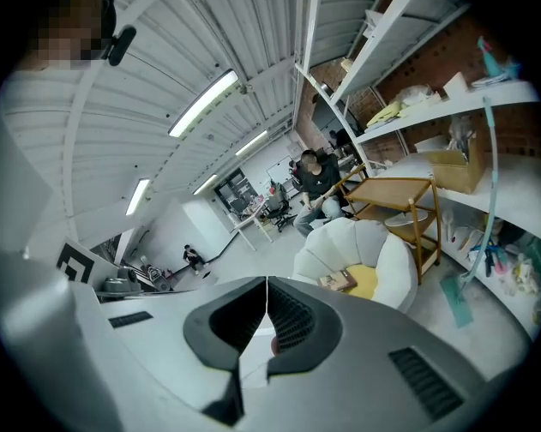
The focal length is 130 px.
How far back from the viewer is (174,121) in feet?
5.09

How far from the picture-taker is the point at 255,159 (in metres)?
5.16

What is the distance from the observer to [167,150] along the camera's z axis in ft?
6.75

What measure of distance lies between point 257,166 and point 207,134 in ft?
9.39

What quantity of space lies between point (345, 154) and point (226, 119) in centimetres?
263.0

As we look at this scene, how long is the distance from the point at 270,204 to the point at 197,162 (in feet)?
8.18

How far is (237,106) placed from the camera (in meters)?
2.23

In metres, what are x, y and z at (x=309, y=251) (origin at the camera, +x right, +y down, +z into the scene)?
(0.325, 0.294, 1.034)

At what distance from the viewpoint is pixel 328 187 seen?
156.7 cm

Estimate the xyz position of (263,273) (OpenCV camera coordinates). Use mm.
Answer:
(-110, 938, 2013)

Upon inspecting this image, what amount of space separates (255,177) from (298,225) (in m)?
4.25

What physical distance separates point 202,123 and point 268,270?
2927 mm

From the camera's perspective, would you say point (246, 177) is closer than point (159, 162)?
No

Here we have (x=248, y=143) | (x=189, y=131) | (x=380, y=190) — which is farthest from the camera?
(x=248, y=143)

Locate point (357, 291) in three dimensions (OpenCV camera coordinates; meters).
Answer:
(0.555, 0.481, 0.672)

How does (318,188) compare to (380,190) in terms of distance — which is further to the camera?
(318,188)

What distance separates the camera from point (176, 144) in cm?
210.3

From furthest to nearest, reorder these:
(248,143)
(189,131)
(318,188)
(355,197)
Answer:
1. (248,143)
2. (189,131)
3. (318,188)
4. (355,197)

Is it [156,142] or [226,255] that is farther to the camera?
[226,255]

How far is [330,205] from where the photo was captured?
1371mm

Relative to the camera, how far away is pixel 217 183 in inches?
213.95

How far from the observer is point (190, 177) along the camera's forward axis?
12.740 feet

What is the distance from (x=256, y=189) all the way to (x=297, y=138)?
8.993 ft
